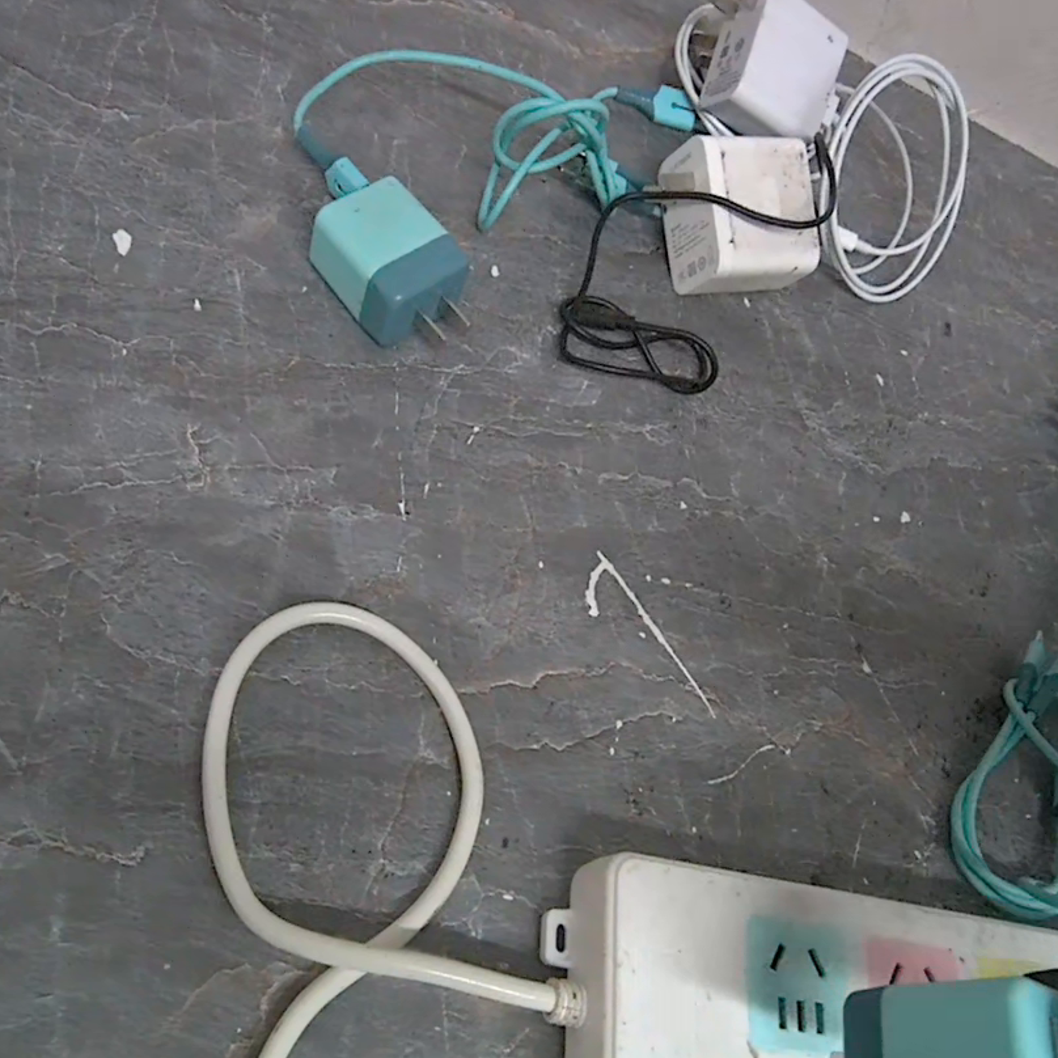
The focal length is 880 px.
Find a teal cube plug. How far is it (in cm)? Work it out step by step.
Pixel: (385, 257)
Endpoints: (338, 296), (434, 219)
Apparent size = √((434 - 338)² + (296 - 219)²) = 123 px
Physical size ≈ 4.4 cm
Distance = focal length · physical size / apparent size = 880 · 4.4 / 123 = 31.5 cm
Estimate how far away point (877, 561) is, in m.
0.369
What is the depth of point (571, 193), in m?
0.395
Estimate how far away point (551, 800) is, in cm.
28.7
